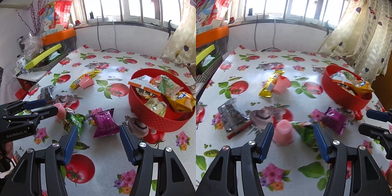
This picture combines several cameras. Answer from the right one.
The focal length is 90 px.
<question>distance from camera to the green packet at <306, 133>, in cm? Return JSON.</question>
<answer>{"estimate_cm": 16.0}</answer>
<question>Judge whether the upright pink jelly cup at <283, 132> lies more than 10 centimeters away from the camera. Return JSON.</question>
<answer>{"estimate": true}</answer>
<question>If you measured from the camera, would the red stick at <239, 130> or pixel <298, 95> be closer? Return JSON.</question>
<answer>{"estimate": "red stick at <239, 130>"}</answer>
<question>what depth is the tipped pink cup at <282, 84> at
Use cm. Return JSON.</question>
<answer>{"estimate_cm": 24.8}</answer>
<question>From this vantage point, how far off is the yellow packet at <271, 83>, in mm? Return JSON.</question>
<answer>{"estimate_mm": 255}</answer>
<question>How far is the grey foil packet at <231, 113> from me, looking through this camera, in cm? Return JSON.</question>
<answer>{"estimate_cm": 16.2}</answer>
